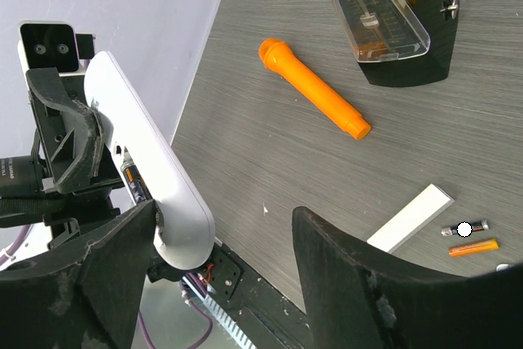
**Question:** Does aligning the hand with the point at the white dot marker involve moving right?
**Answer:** Yes

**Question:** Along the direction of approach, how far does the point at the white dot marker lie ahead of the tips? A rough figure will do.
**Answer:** 0.09 m

